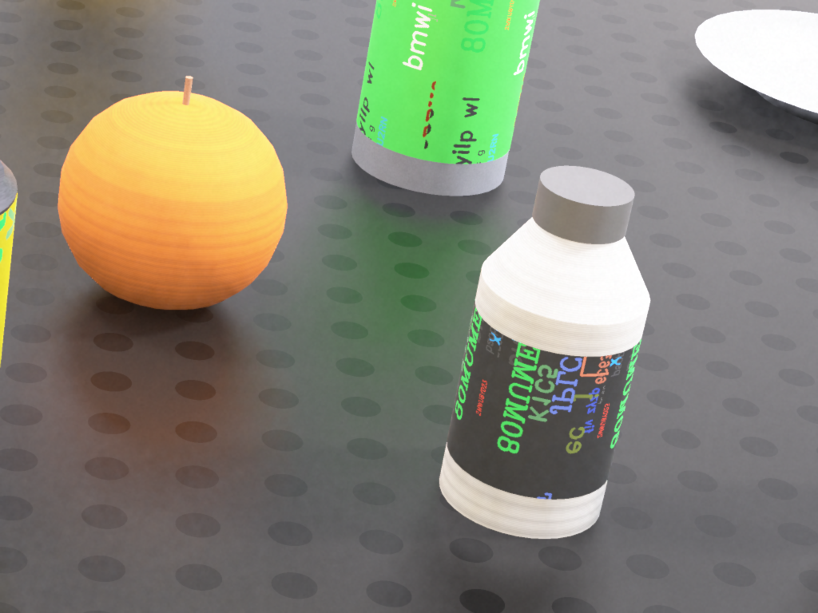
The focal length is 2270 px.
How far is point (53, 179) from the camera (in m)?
0.92
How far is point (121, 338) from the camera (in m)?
0.81
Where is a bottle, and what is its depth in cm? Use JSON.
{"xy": [548, 363], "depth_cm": 70.2}
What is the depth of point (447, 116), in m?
0.95
